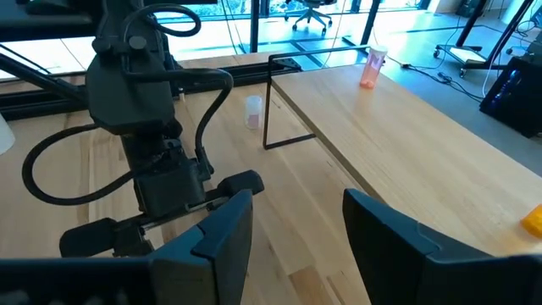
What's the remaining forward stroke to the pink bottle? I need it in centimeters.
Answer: The gripper's remaining advance to be level with the pink bottle is 31.9 centimeters.
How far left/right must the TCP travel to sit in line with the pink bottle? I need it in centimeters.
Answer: Measured sideways from the fingers, the position of the pink bottle is 13.0 centimeters right.
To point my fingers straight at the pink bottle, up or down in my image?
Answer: For the jaws to point directly at the pink bottle, the camera frame direction is up.
